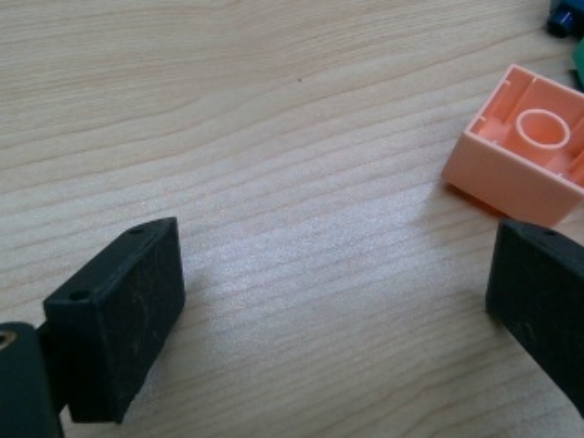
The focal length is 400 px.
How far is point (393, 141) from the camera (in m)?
0.13
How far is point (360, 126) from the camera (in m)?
0.13
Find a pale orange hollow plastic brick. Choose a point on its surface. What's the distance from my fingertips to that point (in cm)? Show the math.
Where the fingertips would meet: pixel (331, 245), depth ≈ 11.4 cm
Pale orange hollow plastic brick: pixel (526, 161), depth ≈ 9.3 cm
Forward = object depth - fingertip depth = 9.3 - 11.4 = -2.1 cm
Right of the fingertips ≈ 4.4 cm
Down from the fingertips ≈ -2.1 cm
Straight-line distance = √(forward² + right² + down²) = √((-2.1)² + 4.4² + (-2.1)²) = 5.3 cm
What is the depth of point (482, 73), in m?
0.14
